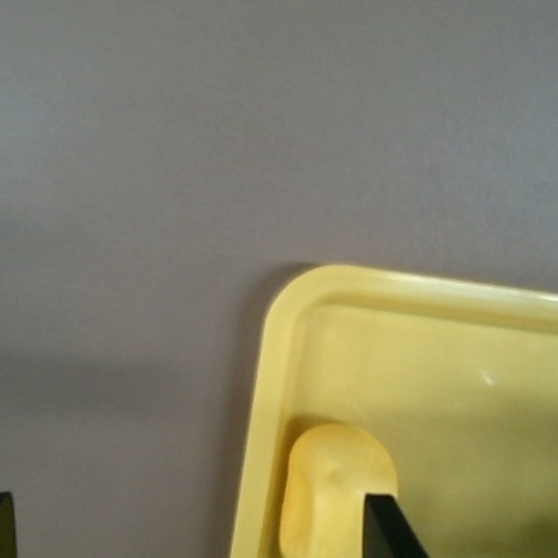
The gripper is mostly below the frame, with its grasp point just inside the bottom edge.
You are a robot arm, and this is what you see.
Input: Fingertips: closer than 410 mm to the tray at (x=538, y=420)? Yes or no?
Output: yes
